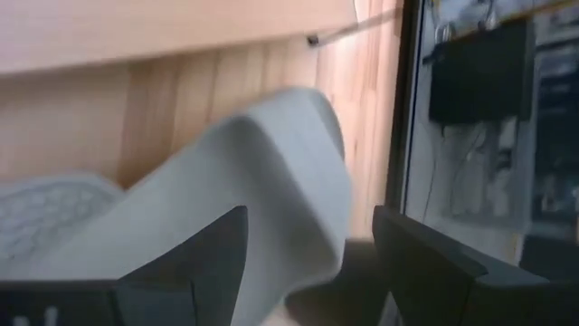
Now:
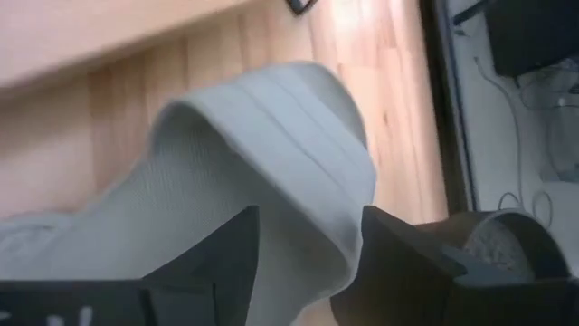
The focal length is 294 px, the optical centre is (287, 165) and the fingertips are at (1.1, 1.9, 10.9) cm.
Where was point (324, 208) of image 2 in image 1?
[327, 209]
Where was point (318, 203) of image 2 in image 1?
[324, 204]
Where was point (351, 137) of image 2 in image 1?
[339, 157]
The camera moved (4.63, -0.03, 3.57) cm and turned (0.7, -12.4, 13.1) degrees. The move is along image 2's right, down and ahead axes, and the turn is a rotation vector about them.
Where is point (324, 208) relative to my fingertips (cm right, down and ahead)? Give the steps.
In image 1: (327, 209)
Lens distortion: small
Without the rotation = (327, 209) rotated by (-0.7, 12.4, -13.1) degrees = (405, 197)
Shift in x = 405 − 324 = 81 px
Pixels from centre = 405 − 287 = 118 px
Depth = (focal length × move right − pixels from centre × move ahead) ÷ shift = (294 × 4.63 − 118 × 3.57) ÷ 81 = (1361.22 − 421.26) ÷ 81 = 939.96 ÷ 81 = 11.6 cm
Right of the camera = (x − centre x) × depth ÷ focal length = (324 − 287) × 11.6 ÷ 294 = 1.5 cm
Down from the camera = (y − centre y) × depth ÷ focal length = (208 − 165) × 11.6 ÷ 294 = 1.7 cm
Offset = (right, down, depth) − fingertips = (1.5, 1.7, 11.6) − (1.1, 1.9, 10.9) = (0.4, -0.2, 0.7) cm
Between the fingers? maybe
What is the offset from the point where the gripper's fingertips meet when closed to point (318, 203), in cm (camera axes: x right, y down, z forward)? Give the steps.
In image 1: (324, 204)
Lens distortion: small
Without the rotation = (324, 204) rotated by (-0.7, 12.4, -13.1) degrees = (400, 192)
Shift in x = 400 − 318 = 82 px
Pixels from centre = 400 − 287 = 113 px
Depth = (focal length × move right − pixels from centre × move ahead) ÷ shift = (294 × 4.63 − 113 × 3.57) ÷ 82 = (1361.22 − 403.41) ÷ 82 = 957.81 ÷ 82 = 11.7 cm
Right of the camera = (x − centre x) × depth ÷ focal length = (318 − 287) × 11.7 ÷ 294 = 1.2 cm
Down from the camera = (y − centre y) × depth ÷ focal length = (203 − 165) × 11.7 ÷ 294 = 1.5 cm
Offset = (right, down, depth) − fingertips = (1.2, 1.5, 11.7) − (1.1, 1.9, 10.9) = (0.1, -0.4, 0.8) cm
Between the fingers? maybe
